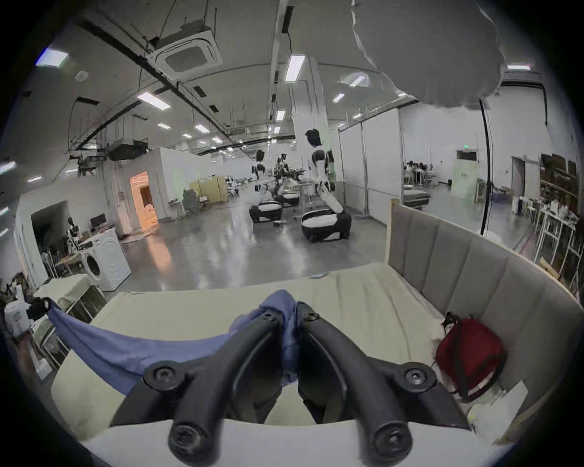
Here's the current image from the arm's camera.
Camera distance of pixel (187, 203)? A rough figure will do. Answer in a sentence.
Pixel (187, 203) appears at a camera distance of 591 cm.
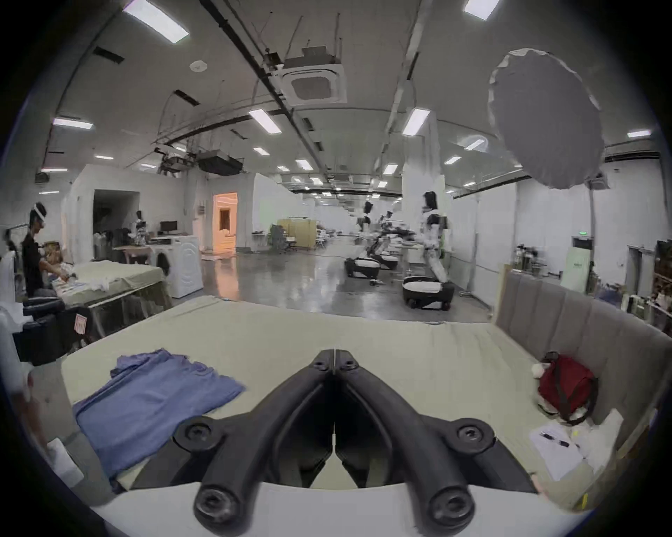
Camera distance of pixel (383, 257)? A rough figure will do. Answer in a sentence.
Pixel (383, 257) appears at a camera distance of 487 cm.
